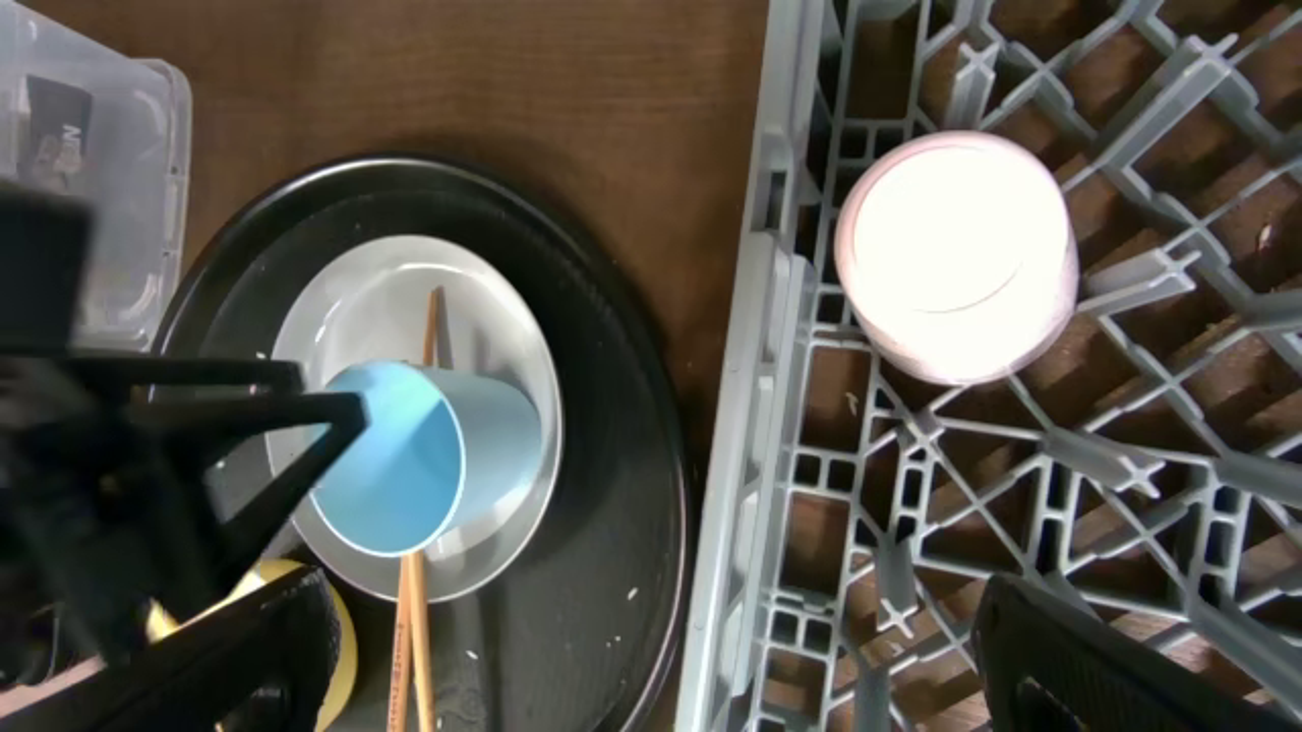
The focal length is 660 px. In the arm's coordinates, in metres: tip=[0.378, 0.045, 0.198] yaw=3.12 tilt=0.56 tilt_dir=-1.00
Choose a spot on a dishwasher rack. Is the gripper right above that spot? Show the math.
Dishwasher rack: at (814, 468)
Where the gripper would land: (790, 470)
Gap right in the image ≈ 0.006 m
Gap up in the image ≈ -0.003 m
Image right, in the arm's axes = (cos(yaw), sin(yaw)) = (cos(3.12), sin(3.12)) = (-1.000, 0.022)
Image up, in the arm's axes = (-sin(yaw), cos(yaw)) = (-0.022, -1.000)
Move = gap right × image right + gap up × image up = 0.006 × (-1.000, 0.022) + (-0.003) × (-0.022, -1.000) = (-0.006, 0.003) m
Goal = tip + move = (0.378, 0.045) + (-0.006, 0.003) = (0.372, 0.048) m
Distance to move = √((-0.006)² + 0.003²) = 0.007 m
Lined up (within 0.02 m)? 0.007 < 0.02, so yes
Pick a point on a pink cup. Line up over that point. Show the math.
Pink cup: at (957, 253)
Where the gripper would land: (790, 470)
Gap right in the image ≈ 0.051 m
Gap up in the image ≈ 0.066 m
Image right, in the arm's axes = (cos(yaw), sin(yaw)) = (cos(3.12), sin(3.12)) = (-1.000, 0.022)
Image up, in the arm's axes = (-sin(yaw), cos(yaw)) = (-0.022, -1.000)
Move = gap right × image right + gap up × image up = 0.051 × (-1.000, 0.022) + 0.066 × (-0.022, -1.000) = (-0.052, -0.065) m
Goal = tip + move = (0.378, 0.045) + (-0.052, -0.065) = (0.326, -0.020) m
Distance to move = √((-0.052)² + (-0.065)²) = 0.083 m
Already lined up (within 0.02 m)? 0.083 ≥ 0.02, so no
